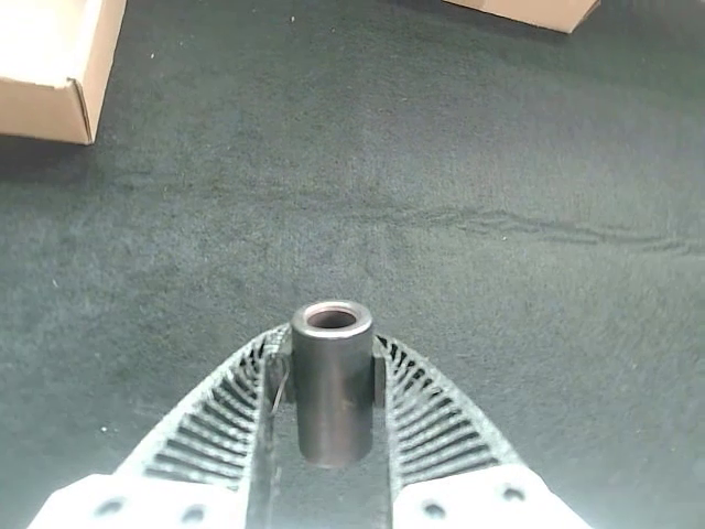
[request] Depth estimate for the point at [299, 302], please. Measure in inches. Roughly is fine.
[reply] 9
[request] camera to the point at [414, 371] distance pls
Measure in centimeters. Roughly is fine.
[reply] 11
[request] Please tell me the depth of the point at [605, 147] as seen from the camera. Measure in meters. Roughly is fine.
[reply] 0.37
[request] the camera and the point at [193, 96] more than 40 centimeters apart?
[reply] No.
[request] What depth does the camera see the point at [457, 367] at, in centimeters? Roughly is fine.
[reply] 25
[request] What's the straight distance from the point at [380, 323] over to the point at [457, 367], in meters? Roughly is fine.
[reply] 0.04
